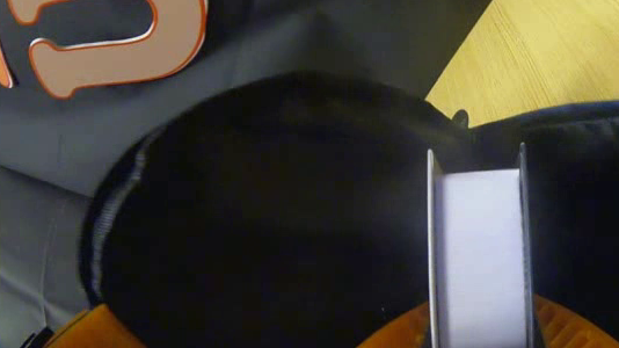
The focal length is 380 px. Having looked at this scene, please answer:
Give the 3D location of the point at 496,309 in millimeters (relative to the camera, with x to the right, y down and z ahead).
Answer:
(59, 54, 108)

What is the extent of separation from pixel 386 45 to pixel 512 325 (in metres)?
0.494

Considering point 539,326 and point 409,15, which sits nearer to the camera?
point 539,326

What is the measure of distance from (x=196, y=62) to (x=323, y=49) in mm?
194

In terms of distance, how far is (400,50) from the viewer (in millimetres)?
521

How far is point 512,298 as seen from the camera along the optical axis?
107mm

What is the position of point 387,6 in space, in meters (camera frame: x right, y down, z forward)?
(0.088, -0.251, 0.444)

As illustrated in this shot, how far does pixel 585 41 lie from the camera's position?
0.822ft

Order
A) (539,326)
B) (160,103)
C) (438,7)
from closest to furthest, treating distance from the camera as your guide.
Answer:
(539,326)
(438,7)
(160,103)

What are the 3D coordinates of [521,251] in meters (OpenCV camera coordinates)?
(0.071, 0.033, 0.113)

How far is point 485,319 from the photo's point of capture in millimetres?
108

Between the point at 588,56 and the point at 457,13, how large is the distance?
24.9 cm

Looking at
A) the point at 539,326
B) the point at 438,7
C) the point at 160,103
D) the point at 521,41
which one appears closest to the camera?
the point at 539,326

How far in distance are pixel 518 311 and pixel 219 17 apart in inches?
19.05

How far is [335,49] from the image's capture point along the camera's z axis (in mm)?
516

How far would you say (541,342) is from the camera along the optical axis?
8.8 cm

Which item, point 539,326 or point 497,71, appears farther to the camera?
point 497,71

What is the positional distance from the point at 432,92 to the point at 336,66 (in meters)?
0.178

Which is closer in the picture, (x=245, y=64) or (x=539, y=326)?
(x=539, y=326)

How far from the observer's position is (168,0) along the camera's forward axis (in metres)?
0.391

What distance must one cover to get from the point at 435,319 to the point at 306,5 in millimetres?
444

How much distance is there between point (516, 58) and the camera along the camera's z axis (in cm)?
36.3

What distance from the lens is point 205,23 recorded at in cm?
44.8
